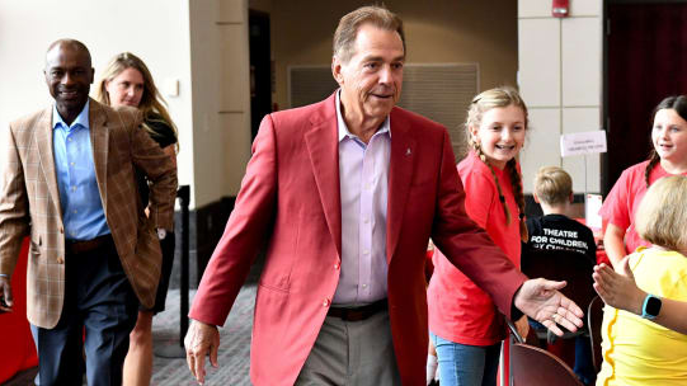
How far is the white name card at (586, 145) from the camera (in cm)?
721.9
